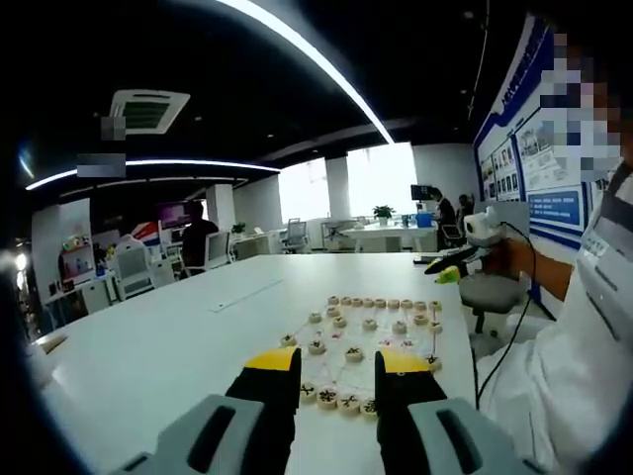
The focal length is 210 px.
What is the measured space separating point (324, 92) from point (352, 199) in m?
2.85

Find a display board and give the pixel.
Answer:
[534,158]

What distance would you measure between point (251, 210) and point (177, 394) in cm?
691.1

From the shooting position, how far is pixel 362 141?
174.97 inches

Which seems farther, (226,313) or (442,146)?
(442,146)

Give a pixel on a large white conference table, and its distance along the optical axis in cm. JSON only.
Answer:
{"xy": [178, 336], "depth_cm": 35.2}

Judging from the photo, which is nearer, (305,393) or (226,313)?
(305,393)

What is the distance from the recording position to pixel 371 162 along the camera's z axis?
4.64m

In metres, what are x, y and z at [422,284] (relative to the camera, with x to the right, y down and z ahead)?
(0.254, 0.080, 0.539)

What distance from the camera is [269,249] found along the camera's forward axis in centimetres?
427.9

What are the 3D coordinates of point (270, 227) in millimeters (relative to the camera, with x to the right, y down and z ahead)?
(-1872, -883, 6222)

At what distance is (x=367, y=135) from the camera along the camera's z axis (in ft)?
13.71

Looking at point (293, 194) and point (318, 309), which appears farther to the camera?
point (293, 194)

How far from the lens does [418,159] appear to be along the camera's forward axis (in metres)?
4.18

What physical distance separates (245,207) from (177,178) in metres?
2.66

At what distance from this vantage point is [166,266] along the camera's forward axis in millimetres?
2319

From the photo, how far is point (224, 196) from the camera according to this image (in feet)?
19.57

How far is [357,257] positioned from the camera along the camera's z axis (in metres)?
0.96

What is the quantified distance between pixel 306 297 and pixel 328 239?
4351 mm
